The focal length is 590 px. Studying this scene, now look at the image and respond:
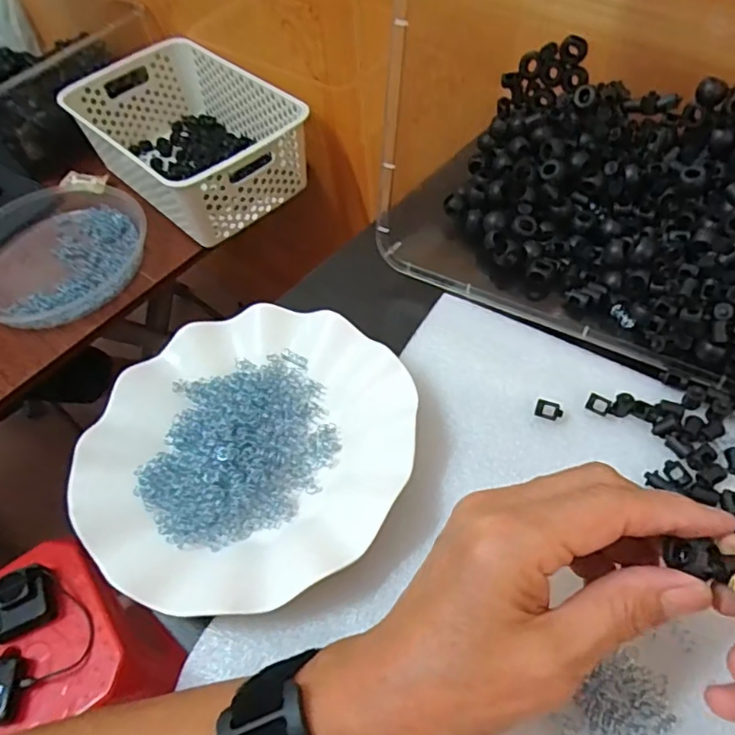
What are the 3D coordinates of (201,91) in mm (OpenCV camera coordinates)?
(-251, -418, 893)

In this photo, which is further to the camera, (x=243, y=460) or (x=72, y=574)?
(x=72, y=574)

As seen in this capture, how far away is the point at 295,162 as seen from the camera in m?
0.765

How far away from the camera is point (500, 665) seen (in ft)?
0.625

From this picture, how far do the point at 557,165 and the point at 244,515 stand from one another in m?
0.296

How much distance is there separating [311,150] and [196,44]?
0.231 meters

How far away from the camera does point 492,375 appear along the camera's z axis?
353mm

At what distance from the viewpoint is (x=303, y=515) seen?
0.312 meters

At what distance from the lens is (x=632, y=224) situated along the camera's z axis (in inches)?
15.51

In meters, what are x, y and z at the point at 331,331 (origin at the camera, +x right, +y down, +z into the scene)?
(-0.022, -0.022, 0.363)

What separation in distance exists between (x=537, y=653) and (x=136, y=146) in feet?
2.944

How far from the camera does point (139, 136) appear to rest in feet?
2.880

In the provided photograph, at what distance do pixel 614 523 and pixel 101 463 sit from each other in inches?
10.44

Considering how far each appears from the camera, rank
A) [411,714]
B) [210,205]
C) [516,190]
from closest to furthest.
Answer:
[411,714]
[516,190]
[210,205]

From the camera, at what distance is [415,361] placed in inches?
14.25

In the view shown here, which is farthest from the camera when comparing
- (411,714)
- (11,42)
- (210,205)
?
(11,42)

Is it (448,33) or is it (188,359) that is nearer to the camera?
(188,359)

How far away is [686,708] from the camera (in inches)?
9.85

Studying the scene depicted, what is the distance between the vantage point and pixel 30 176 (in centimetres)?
88.8

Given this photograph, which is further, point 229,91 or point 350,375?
point 229,91

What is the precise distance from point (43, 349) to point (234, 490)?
0.501 metres

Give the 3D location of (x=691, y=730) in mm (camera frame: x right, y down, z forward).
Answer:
(135, 151, 247)

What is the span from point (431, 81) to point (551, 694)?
1.878 ft
